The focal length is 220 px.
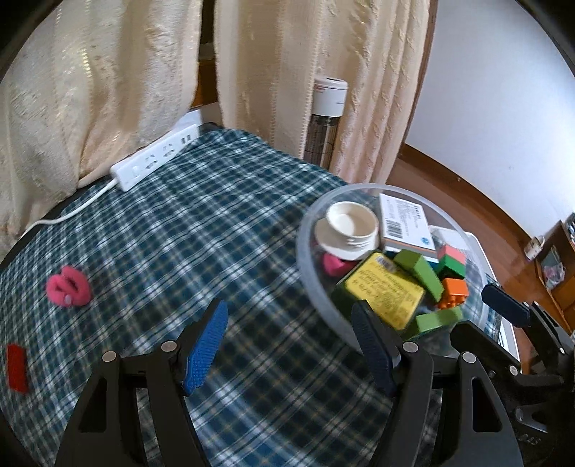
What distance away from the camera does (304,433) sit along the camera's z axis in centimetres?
11.9

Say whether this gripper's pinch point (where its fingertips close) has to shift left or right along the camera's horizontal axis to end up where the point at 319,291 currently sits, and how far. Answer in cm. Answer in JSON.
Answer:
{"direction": "right", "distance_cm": 2.4}

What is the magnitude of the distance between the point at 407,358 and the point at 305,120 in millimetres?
508

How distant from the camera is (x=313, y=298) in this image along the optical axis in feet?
0.532

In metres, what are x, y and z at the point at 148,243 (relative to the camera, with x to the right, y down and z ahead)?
(-0.161, 0.000, 0.218)

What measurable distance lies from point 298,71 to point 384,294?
0.447m

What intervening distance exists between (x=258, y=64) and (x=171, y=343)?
0.521 meters

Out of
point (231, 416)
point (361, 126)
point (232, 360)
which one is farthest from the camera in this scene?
point (361, 126)

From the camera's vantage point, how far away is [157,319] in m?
0.166

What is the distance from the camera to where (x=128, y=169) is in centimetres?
26.6

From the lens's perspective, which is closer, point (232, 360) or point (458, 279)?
point (232, 360)

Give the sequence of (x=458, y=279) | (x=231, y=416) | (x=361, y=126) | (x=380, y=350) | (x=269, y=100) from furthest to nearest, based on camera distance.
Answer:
1. (x=361, y=126)
2. (x=269, y=100)
3. (x=458, y=279)
4. (x=231, y=416)
5. (x=380, y=350)

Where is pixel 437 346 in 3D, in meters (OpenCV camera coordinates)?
(0.147, 0.102, 0.163)

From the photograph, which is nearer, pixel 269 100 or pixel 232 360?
pixel 232 360

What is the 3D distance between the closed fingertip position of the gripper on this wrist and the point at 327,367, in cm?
7.4

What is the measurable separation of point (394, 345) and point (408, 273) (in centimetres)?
12.1

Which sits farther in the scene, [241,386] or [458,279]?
[458,279]

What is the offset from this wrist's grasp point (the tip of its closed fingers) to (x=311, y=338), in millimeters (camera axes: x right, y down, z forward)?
(19, 43, 40)

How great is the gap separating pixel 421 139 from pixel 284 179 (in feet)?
7.779

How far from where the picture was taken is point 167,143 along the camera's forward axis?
31.6 centimetres

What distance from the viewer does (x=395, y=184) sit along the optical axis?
1.712 m

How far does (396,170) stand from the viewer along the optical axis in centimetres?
187.4

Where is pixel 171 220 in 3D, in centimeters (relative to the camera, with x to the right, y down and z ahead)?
(-14.3, -2.8, 24.5)

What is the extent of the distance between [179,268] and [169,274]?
13 millimetres

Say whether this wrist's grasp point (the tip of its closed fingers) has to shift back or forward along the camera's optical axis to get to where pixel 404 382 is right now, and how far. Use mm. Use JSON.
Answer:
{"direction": "back", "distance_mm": 74}

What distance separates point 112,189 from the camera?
0.924 feet

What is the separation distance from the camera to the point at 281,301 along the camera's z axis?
0.623 ft
